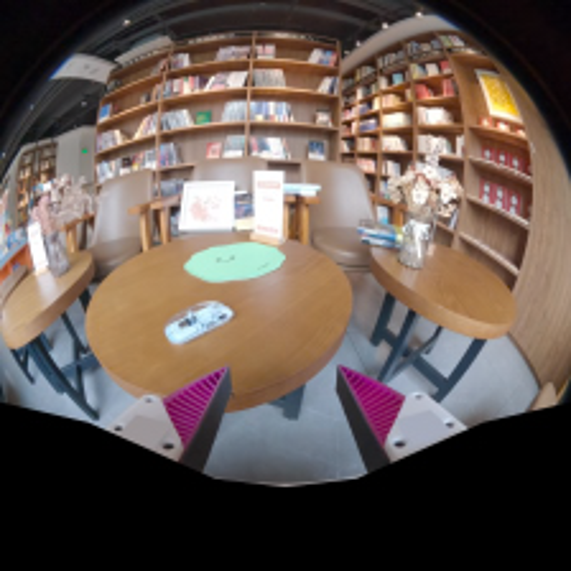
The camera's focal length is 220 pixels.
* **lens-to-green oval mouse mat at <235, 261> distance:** 0.541 metres
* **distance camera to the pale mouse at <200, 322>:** 0.311 metres
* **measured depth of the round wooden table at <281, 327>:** 0.342 metres
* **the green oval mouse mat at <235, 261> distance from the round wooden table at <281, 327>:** 0.262 metres
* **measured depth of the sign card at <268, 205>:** 0.626 metres
